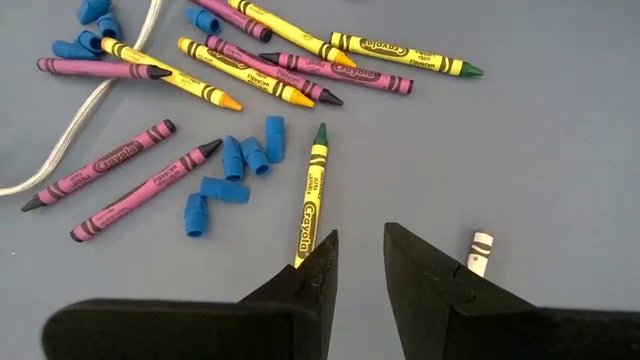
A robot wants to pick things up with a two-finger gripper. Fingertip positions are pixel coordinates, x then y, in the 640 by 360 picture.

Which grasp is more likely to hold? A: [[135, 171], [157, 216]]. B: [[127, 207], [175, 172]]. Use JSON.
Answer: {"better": "A", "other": "too_narrow"}

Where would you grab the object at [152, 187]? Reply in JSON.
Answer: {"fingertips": [[139, 167], [165, 212]]}

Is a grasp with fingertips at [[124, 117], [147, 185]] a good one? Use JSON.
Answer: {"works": false, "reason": "blocked"}

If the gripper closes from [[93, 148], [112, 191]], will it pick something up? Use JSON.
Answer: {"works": true}

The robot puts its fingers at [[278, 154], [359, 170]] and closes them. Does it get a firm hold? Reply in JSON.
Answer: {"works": false, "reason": "blocked"}

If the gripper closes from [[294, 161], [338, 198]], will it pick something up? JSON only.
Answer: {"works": false, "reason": "slips"}

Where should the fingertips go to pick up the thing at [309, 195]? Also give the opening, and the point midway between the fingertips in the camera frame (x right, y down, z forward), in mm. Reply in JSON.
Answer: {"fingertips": [[287, 175], [345, 183]], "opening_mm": 32, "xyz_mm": [-3, -2, 175]}

